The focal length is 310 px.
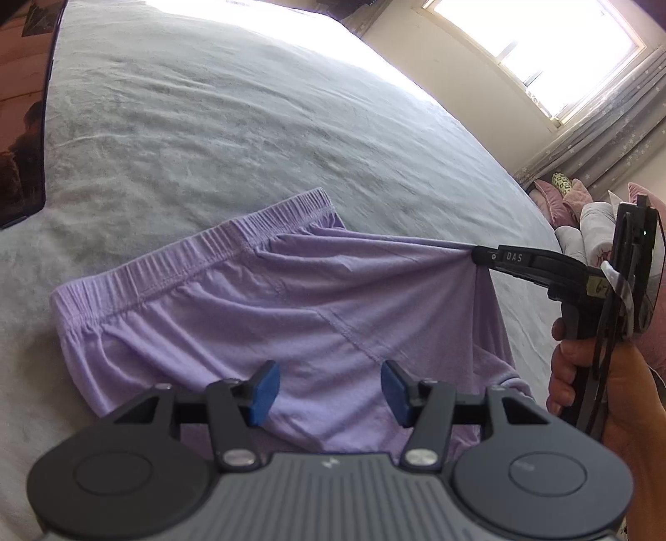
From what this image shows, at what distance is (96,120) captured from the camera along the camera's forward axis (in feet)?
0.595

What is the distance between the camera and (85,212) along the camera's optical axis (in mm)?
148

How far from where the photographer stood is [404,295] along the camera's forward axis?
229 millimetres

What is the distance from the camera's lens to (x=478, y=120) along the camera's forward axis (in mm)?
1909

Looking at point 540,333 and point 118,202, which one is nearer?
point 118,202

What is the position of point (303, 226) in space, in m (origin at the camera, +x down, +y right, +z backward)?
(-0.049, -0.020, -0.223)

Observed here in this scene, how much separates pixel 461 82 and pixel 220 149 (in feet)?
7.857

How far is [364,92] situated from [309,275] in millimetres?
592

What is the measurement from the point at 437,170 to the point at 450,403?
0.553m

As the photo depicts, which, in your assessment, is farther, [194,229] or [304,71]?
[304,71]

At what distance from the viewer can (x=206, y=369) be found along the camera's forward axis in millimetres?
145

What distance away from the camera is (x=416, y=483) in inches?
2.10

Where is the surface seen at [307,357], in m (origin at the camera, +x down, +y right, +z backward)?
(0.037, -0.014, -0.178)

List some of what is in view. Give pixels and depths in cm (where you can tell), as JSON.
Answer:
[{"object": "dark wooden board", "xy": [21, 124]}, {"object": "grey bed cover", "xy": [233, 124], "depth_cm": 27.2}]

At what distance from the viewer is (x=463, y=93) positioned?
1.840 m

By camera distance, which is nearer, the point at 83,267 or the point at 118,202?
the point at 83,267

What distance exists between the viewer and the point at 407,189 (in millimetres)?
402

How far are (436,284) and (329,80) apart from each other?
49.8 centimetres
